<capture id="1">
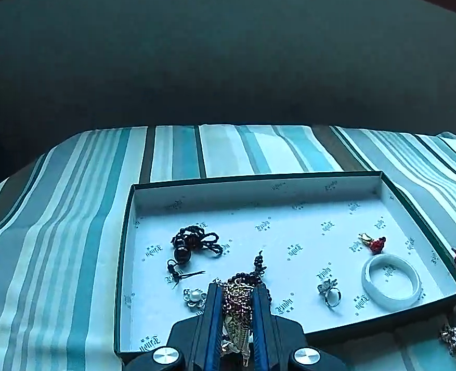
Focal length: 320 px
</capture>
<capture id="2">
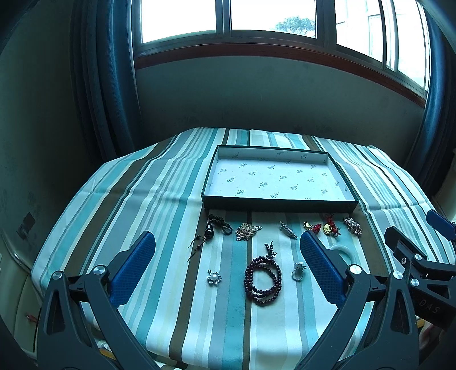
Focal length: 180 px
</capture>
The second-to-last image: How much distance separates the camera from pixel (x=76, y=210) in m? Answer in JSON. {"value_m": 0.398}
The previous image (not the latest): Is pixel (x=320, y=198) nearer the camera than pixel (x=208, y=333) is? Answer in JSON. {"value": false}
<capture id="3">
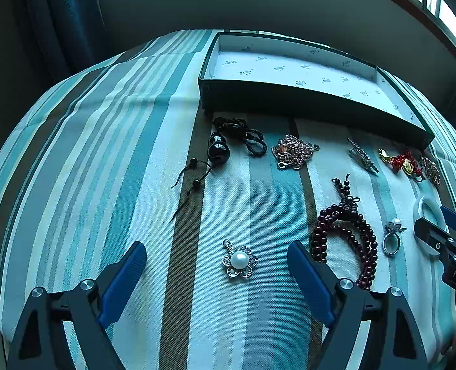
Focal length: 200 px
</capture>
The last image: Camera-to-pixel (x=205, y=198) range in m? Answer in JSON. {"value_m": 0.136}
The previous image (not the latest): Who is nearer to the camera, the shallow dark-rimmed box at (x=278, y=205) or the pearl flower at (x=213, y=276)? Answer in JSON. {"value": "pearl flower"}
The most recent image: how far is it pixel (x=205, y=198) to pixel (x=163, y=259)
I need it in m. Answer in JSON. {"value_m": 0.051}
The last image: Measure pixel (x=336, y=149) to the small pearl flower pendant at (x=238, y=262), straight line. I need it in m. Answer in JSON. {"value_m": 0.140}
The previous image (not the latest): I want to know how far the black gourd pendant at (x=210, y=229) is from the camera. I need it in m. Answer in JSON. {"value_m": 0.292}
